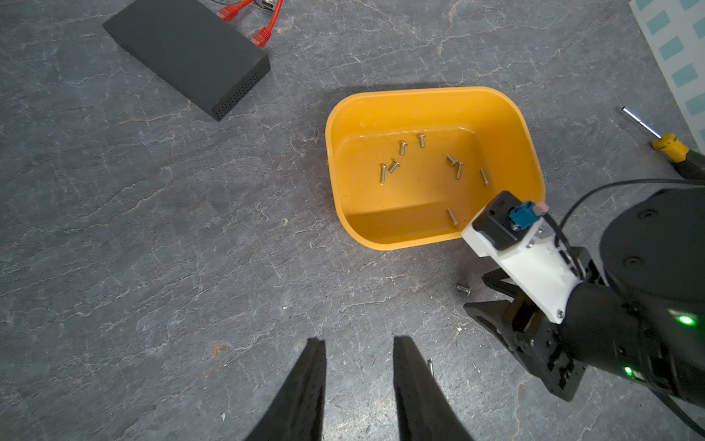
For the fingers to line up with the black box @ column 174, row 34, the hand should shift 9in left.
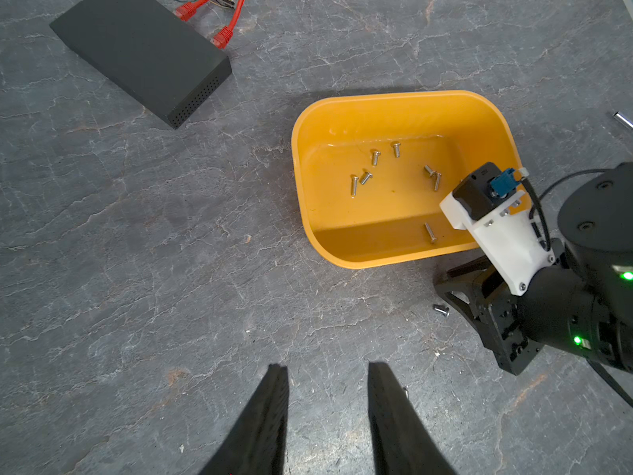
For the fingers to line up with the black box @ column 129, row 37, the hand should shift 8in left.
